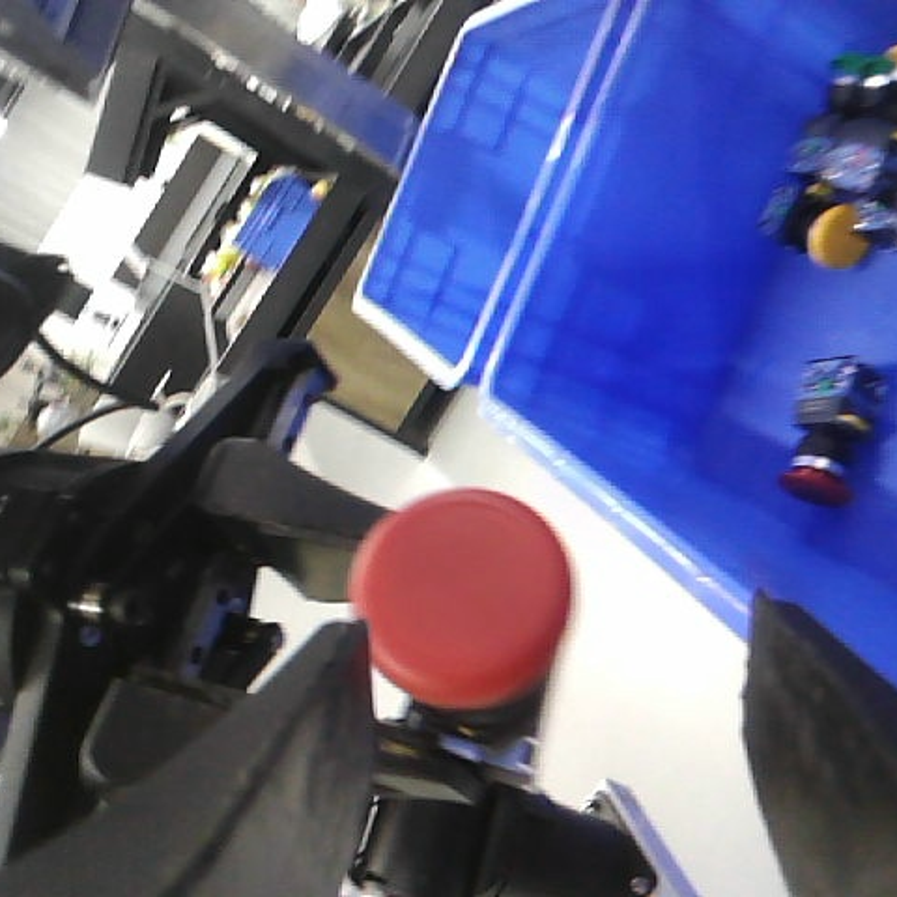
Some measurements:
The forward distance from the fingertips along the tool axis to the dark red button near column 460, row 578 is 4 centimetres.
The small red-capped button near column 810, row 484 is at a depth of 49 centimetres.
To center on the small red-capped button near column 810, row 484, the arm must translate right.
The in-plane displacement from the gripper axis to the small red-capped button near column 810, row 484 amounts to 14 centimetres right and 13 centimetres down.
